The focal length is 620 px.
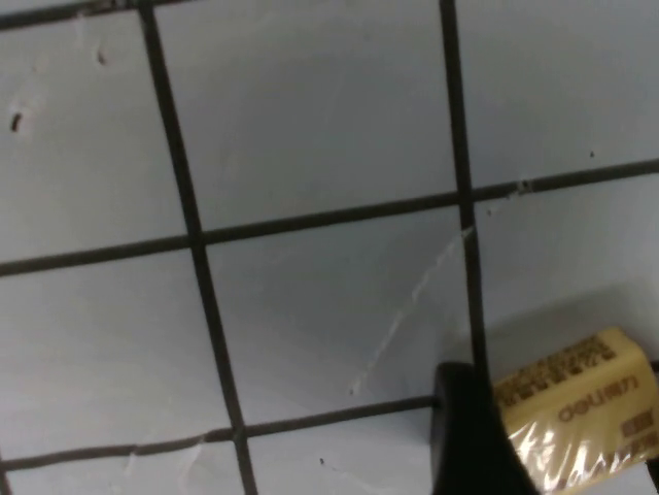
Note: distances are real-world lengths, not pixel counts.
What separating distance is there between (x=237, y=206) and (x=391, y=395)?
5.2cm

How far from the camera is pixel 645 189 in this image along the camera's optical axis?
0.402 feet

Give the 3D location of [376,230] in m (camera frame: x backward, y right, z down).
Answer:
(-0.123, 0.010, -0.006)

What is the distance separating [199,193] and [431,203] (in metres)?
0.04

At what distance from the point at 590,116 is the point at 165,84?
7.9 centimetres

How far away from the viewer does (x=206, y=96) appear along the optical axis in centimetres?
11.4

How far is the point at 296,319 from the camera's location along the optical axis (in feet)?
0.42

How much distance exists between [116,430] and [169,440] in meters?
0.01

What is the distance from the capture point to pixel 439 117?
11.7 centimetres

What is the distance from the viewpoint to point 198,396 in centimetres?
13.2

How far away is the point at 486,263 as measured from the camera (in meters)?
0.12

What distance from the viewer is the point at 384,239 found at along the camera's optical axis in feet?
0.41

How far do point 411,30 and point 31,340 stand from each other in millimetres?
94

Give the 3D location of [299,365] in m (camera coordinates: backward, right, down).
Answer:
(-0.131, -0.006, 0.022)

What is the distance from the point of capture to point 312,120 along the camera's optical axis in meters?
0.12

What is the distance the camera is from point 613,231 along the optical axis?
12.4cm

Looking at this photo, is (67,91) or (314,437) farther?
(314,437)

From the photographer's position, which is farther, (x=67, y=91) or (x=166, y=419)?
(x=166, y=419)

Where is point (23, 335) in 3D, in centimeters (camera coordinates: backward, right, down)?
(-12.5, -6.0, 1.5)

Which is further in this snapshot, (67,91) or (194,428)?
(194,428)
